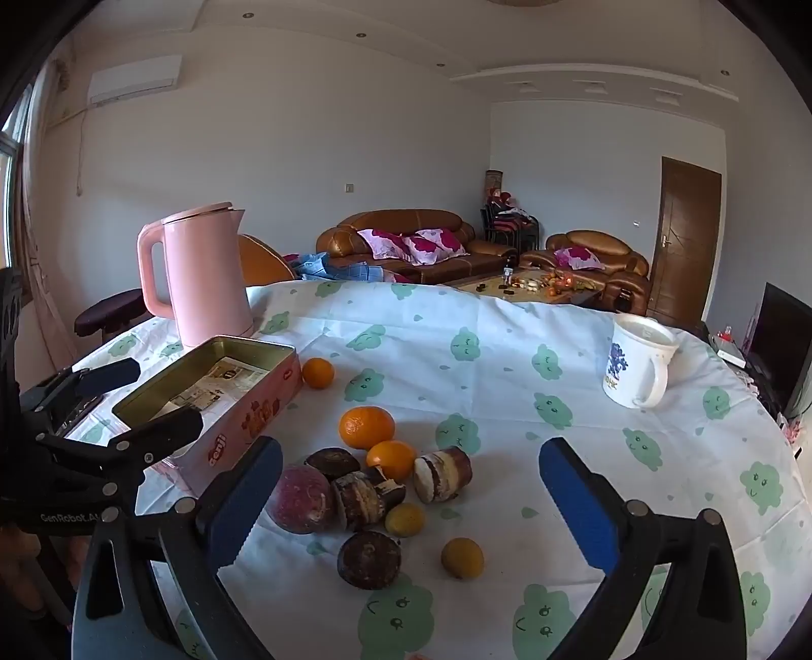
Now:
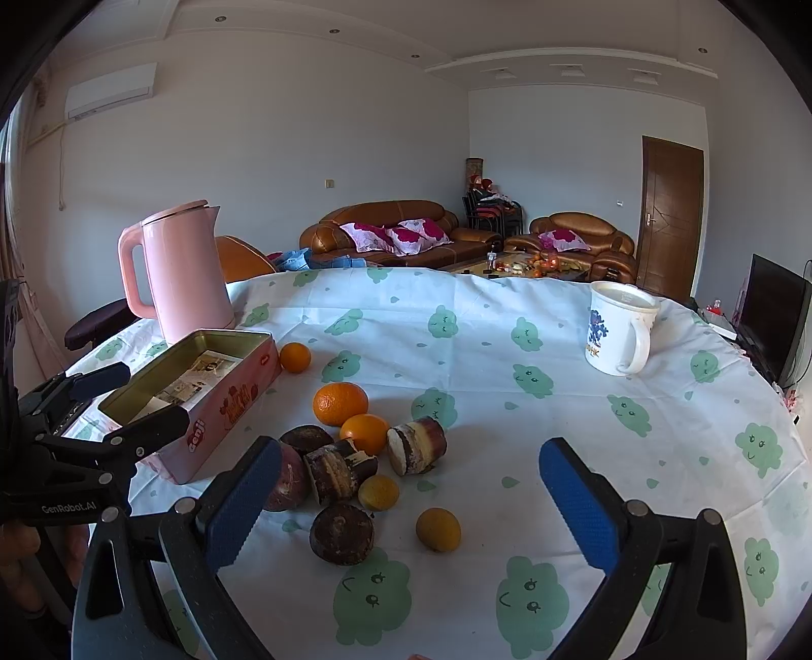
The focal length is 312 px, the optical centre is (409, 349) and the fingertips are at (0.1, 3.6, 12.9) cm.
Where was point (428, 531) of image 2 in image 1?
[452, 559]
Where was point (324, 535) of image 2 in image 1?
[353, 562]
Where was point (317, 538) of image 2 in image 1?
[345, 564]
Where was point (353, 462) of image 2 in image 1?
[382, 491]
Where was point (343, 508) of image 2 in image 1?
[373, 536]
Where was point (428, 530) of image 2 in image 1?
[452, 558]
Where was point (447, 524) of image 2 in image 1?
[471, 552]
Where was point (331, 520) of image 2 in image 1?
[360, 547]
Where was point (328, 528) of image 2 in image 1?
[357, 555]
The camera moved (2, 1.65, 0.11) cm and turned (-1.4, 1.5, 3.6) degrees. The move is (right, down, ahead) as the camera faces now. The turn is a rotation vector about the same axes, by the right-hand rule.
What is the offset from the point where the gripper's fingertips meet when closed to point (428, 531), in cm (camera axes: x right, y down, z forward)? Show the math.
Same point in image 1: (452, 559)
Lens distortion: too large to triangulate
Depth ≈ 16.4 cm
Right of the camera ≈ 1.1 cm
Down from the camera ≈ 10.9 cm
From the fingertips = (right, down, depth) - fingertips = (1.1, 10.9, 16.4) - (0.1, 3.6, 12.9) = (1.0, 7.3, 3.5) cm
Between the fingers? no
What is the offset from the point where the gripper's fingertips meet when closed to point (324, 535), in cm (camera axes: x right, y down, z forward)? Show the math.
Same point in image 1: (353, 562)
Lens distortion: too large to triangulate
Depth ≈ 15.5 cm
Right of the camera ≈ -5.0 cm
Down from the camera ≈ 11.0 cm
From the fingertips = (right, down, depth) - fingertips = (-5.0, 11.0, 15.5) - (0.1, 3.6, 12.9) = (-5.1, 7.4, 2.6) cm
Between the fingers? no
